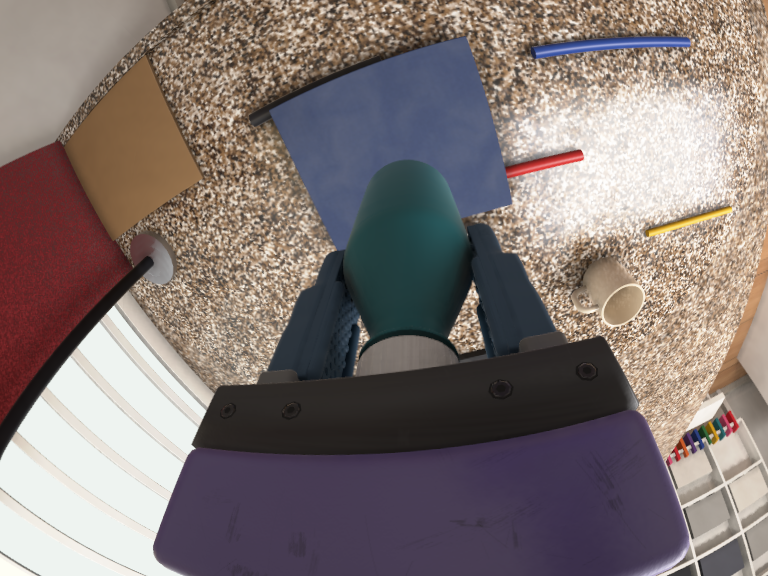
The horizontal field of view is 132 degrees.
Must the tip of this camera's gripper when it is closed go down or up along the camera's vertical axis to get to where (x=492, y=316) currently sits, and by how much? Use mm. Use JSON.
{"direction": "down", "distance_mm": 20}

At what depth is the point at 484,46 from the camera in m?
0.345

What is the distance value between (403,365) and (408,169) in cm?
12.6

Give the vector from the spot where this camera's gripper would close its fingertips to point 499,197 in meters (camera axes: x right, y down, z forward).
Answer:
(0.148, -0.115, 0.280)

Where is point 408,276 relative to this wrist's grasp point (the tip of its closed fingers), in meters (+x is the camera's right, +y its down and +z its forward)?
(-0.005, 0.008, -0.048)

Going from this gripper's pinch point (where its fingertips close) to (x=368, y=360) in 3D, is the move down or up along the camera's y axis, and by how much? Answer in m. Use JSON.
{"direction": "down", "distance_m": 0.030}

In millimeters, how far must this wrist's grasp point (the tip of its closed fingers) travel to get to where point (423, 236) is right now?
38

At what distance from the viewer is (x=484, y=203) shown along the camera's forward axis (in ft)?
1.444

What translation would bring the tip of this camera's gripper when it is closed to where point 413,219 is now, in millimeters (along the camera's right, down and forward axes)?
(-2, -14, -34)

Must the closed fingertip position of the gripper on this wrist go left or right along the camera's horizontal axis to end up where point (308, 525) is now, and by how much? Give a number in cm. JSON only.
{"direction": "left", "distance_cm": 2.5}

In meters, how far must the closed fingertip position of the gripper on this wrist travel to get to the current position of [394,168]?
0.062

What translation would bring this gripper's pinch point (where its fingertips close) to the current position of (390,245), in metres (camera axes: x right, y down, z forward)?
(-0.010, -0.003, -0.039)

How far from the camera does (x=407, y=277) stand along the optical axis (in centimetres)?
10.5

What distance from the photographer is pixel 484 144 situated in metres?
0.392

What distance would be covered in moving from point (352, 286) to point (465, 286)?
0.138ft

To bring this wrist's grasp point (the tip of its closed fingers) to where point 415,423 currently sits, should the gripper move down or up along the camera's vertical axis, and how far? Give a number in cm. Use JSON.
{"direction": "down", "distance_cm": 3.6}

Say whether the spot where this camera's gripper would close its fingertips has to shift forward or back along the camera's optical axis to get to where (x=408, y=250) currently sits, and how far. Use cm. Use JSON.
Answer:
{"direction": "back", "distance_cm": 4.2}

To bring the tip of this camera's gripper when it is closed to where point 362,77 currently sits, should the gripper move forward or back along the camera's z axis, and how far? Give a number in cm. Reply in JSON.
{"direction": "forward", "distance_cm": 19.9}

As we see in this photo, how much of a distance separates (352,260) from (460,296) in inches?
1.67

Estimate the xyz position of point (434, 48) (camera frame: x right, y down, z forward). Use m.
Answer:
(0.061, -0.288, 0.324)
